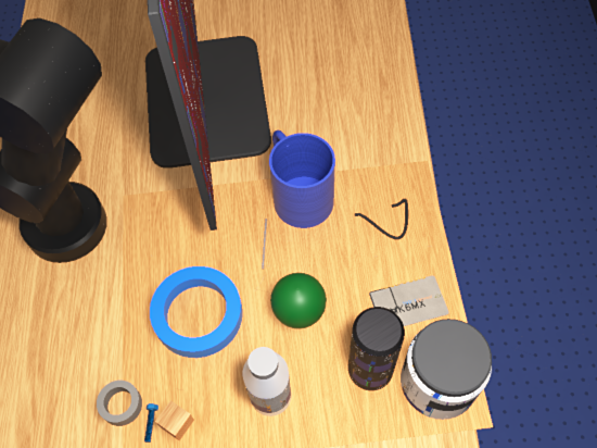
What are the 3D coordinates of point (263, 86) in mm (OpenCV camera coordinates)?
(-51, -200, 1027)

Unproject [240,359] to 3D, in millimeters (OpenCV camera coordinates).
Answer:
(-69, 161, 837)

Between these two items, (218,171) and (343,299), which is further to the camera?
(218,171)

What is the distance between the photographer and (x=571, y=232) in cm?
187.9

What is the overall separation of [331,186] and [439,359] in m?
0.26

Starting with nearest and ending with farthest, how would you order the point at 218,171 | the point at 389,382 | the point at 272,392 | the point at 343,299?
the point at 272,392 < the point at 389,382 < the point at 343,299 < the point at 218,171

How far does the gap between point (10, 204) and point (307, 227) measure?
36.3 cm

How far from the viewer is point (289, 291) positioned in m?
0.81

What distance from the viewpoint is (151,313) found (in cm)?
84.3

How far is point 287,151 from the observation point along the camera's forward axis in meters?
0.89

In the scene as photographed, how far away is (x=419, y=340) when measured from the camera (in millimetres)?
739

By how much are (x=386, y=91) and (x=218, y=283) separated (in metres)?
0.39

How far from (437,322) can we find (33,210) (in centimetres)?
46.3

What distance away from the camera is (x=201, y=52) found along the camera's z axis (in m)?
1.06

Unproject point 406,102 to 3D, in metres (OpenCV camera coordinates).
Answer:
(0.155, -0.174, 1.015)

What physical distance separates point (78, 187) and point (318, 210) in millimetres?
317

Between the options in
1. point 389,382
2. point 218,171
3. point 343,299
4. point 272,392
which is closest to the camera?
point 272,392

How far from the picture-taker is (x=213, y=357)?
0.84 metres

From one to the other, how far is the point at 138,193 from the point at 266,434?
370mm

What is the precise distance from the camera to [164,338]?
2.713 feet

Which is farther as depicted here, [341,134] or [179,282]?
[341,134]

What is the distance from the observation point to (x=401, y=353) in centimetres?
83.5
